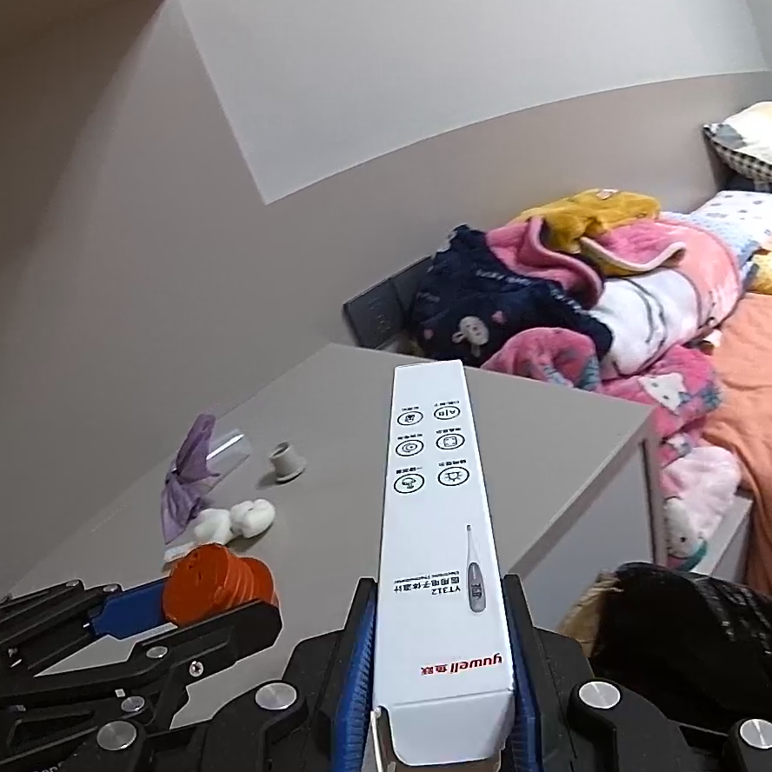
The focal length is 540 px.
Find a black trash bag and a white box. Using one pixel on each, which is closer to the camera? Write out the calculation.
Black trash bag: at (715, 652), depth ≈ 34.5 cm
White box: at (440, 675), depth ≈ 8.9 cm
Compare the depths: 8.9 < 34.5
Closer: white box
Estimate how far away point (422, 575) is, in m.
0.11
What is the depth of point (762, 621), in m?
0.32
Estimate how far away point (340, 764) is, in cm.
6.6
